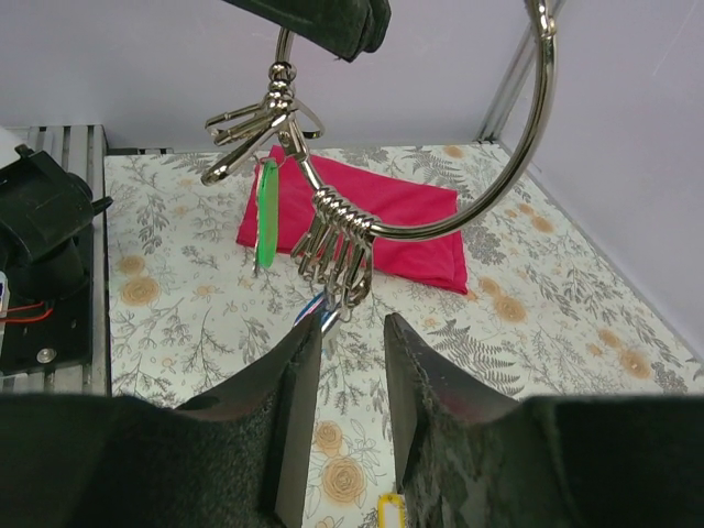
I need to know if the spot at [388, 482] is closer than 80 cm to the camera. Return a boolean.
true
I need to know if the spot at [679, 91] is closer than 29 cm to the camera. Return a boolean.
false
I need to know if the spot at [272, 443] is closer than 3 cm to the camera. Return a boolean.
false
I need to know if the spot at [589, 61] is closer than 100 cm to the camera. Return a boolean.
true
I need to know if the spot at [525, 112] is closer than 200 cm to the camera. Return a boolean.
true
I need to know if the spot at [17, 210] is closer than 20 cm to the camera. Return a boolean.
false
